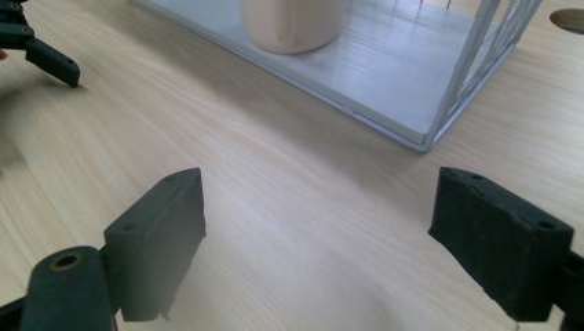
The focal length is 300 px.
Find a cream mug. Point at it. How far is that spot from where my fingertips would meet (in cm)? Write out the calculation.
Where the fingertips would meet: at (314, 188), depth ≈ 11.2 cm
Cream mug: at (291, 25), depth ≈ 21.2 cm
Ahead = object depth − fingertip depth = 21.2 − 11.2 = 10.0 cm
Right of the fingertips ≈ -0.9 cm
Down from the fingertips ≈ -10.8 cm
Total distance = √(ahead² + right² + down²) = √(10.0² + (-0.9)² + (-10.8)²) = 14.7 cm
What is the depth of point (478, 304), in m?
0.135
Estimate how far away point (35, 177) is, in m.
0.201
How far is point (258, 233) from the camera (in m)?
0.164
